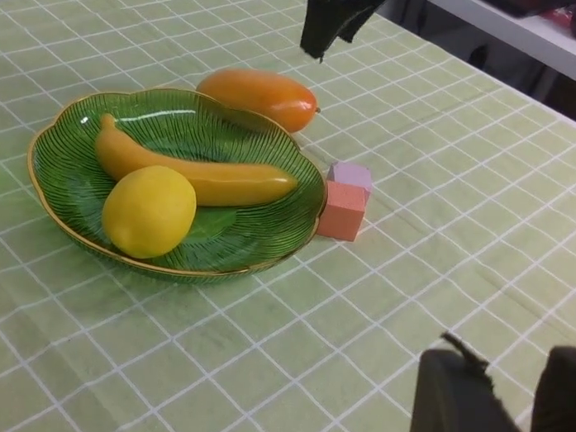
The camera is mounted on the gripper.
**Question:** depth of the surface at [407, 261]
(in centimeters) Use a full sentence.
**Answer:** Along the camera's viewing axis, the surface at [407, 261] is 69.5 cm out.

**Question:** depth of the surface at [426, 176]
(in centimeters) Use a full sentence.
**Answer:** Along the camera's viewing axis, the surface at [426, 176] is 81.2 cm out.

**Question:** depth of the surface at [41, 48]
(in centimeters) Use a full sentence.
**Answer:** Along the camera's viewing axis, the surface at [41, 48] is 81.6 cm out.

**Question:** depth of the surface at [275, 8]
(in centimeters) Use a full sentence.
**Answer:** Along the camera's viewing axis, the surface at [275, 8] is 105.8 cm out.

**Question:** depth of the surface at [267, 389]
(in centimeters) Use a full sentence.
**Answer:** Along the camera's viewing axis, the surface at [267, 389] is 53.7 cm out.

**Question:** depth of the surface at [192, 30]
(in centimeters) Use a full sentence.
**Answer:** Along the camera's viewing axis, the surface at [192, 30] is 94.6 cm out.

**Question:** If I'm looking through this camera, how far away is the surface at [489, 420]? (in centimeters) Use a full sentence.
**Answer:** The picture puts the surface at [489, 420] at a depth of 9.3 cm.

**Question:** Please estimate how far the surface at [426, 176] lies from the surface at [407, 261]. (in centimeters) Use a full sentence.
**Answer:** The straight-line distance between the surface at [426, 176] and the surface at [407, 261] is 14.9 cm.

